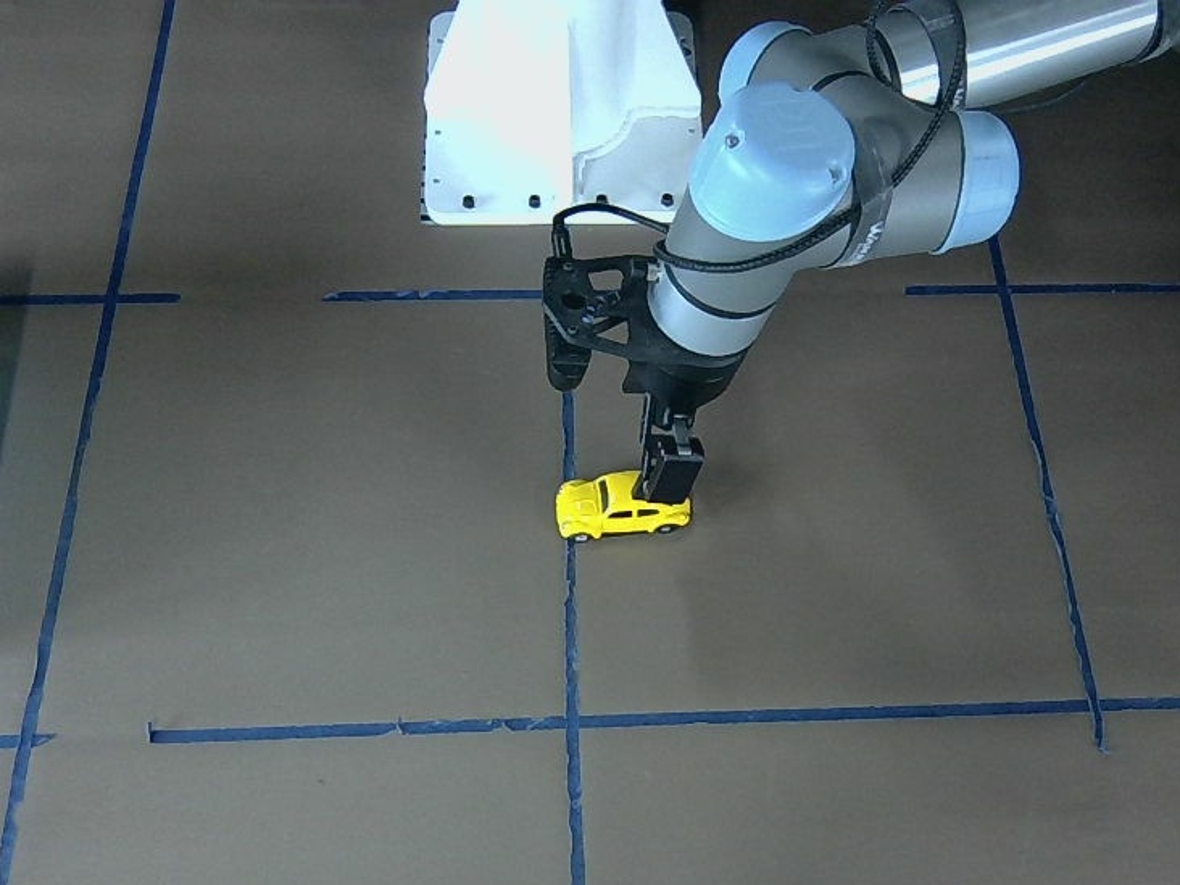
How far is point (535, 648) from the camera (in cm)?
85.4
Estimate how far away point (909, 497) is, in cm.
92.5
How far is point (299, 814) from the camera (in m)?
0.801
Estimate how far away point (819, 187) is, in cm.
55.5
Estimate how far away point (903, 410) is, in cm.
96.6
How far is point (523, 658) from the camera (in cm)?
85.2
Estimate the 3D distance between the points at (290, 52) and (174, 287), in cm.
30.1
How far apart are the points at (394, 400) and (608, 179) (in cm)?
29.4
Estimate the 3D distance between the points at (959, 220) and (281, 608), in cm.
56.1
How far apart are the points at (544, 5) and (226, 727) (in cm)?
62.2
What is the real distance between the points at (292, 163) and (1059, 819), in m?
0.882
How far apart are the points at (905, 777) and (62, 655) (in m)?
0.640
